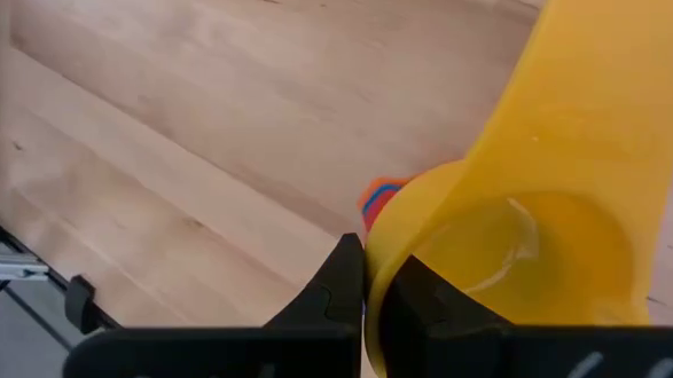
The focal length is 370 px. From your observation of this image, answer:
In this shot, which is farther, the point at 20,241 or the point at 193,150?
the point at 20,241

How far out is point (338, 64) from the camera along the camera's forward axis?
0.636 feet

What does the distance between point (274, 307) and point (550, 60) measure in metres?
0.212

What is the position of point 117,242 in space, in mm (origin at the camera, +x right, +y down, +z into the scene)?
(-187, 45, 315)

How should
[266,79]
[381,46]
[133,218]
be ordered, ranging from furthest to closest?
1. [133,218]
2. [266,79]
3. [381,46]

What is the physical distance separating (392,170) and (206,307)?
18.6 cm

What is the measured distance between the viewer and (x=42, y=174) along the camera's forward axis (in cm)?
34.2

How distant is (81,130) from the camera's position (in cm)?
30.0

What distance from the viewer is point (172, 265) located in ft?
0.951

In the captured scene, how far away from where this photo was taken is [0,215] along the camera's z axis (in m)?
0.397

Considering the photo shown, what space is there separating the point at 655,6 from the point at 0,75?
0.470 metres

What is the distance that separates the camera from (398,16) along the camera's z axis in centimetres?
17.5

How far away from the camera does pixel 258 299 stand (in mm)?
258

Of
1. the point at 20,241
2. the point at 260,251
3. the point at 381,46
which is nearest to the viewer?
the point at 381,46

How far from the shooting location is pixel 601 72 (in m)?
0.145

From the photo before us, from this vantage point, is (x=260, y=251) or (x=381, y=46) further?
(x=260, y=251)

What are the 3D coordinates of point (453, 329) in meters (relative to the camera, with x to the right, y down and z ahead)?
(0.018, 0.022, 0.057)

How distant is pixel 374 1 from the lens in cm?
17.8

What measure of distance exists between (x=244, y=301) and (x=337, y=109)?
6.06 inches

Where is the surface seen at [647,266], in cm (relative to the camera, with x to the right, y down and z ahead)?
(12.7, 3.2, 15.3)

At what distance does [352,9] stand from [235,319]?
0.726 feet

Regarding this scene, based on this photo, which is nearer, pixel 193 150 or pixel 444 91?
pixel 444 91

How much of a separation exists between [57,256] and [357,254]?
1.297ft
